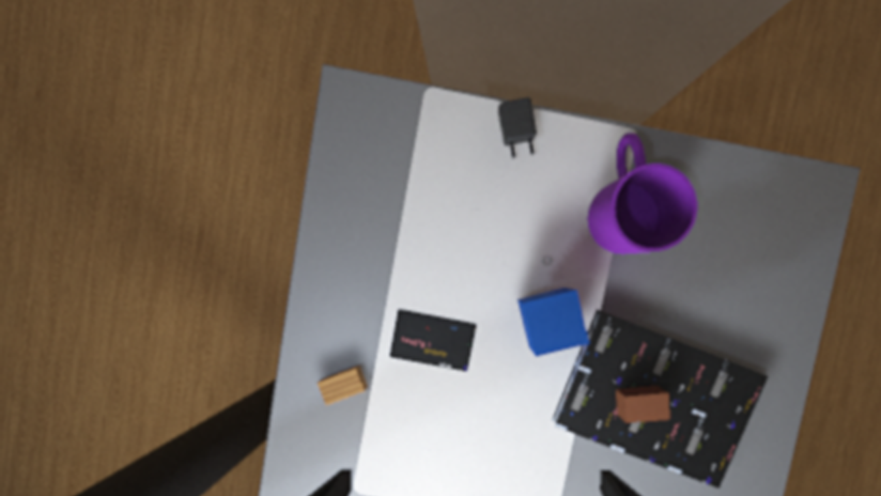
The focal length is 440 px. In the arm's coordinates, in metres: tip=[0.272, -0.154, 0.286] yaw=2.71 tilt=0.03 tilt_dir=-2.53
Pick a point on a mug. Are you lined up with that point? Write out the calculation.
Mug: pixel (641, 205)
Going straight down, the gripper lands at: (472, 341)
Offset right in the image ≈ 0.173 m
Offset up in the image ≈ 0.145 m
Image right, in the arm's axes = (cos(yaw), sin(yaw)) = (cos(2.71), sin(2.71)) = (-0.908, 0.418)
Image up, in the arm's axes = (-sin(yaw), cos(yaw)) = (-0.418, -0.908)
Move = offset right * image right + offset up * image up = 0.173 * (-0.908, 0.418) + 0.145 * (-0.418, -0.908) = (-0.218, -0.059) m
New position = tip + move = (0.272, -0.154) + (-0.218, -0.059) = (0.054, -0.213) m
Distance to move = sqrt((-0.218)^2 + (-0.059)^2) = 0.226 m
Lined up (within 0.02 m)? 0.226 >= 0.02, so no
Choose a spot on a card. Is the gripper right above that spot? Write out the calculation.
Card: pixel (432, 341)
Going straight down, the gripper lands at: (472, 341)
Offset right in the image ≈ -0.042 m
Offset up in the image ≈ 0.001 m
Image right, in the arm's axes = (cos(yaw), sin(yaw)) = (cos(2.71), sin(2.71)) = (-0.908, 0.418)
Image up, in the arm's axes = (-sin(yaw), cos(yaw)) = (-0.418, -0.908)
Move = offset right * image right + offset up * image up = -0.042 * (-0.908, 0.418) + 0.001 * (-0.418, -0.908) = (0.038, -0.018) m
New position = tip + move = (0.272, -0.154) + (0.038, -0.018) = (0.310, -0.172) m
Distance to move = sqrt(0.038^2 + (-0.018)^2) = 0.042 m
Lined up (within 0.02 m)? 0.042 >= 0.02, so no
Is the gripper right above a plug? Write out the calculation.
Plug: pixel (517, 123)
Going straight down, the gripper lands at: (472, 341)
Offset right in the image ≈ 0.041 m
Offset up in the image ≈ 0.219 m
Image right, in the arm's axes = (cos(yaw), sin(yaw)) = (cos(2.71), sin(2.71)) = (-0.908, 0.418)
Image up, in the arm's axes = (-sin(yaw), cos(yaw)) = (-0.418, -0.908)
Move = offset right * image right + offset up * image up = 0.041 * (-0.908, 0.418) + 0.219 * (-0.418, -0.908) = (-0.129, -0.182) m
New position = tip + move = (0.272, -0.154) + (-0.129, -0.182) = (0.143, -0.336) m
Distance to move = sqrt((-0.129)^2 + (-0.182)^2) = 0.223 m
Lined up (within 0.02 m)? 0.223 >= 0.02, so no
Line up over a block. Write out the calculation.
Block: pixel (553, 322)
Going straight down, the gripper lands at: (472, 341)
Offset right in the image ≈ 0.075 m
Offset up in the image ≈ 0.029 m
Image right, in the arm's axes = (cos(yaw), sin(yaw)) = (cos(2.71), sin(2.71)) = (-0.908, 0.418)
Image up, in the arm's axes = (-sin(yaw), cos(yaw)) = (-0.418, -0.908)
Move = offset right * image right + offset up * image up = 0.075 * (-0.908, 0.418) + 0.029 * (-0.418, -0.908) = (-0.080, 0.005) m
New position = tip + move = (0.272, -0.154) + (-0.080, 0.005) = (0.192, -0.149) m
Distance to move = sqrt((-0.080)^2 + 0.005^2) = 0.080 m
Lined up to begin with (within 0.02 m)? 0.080 >= 0.02, so no
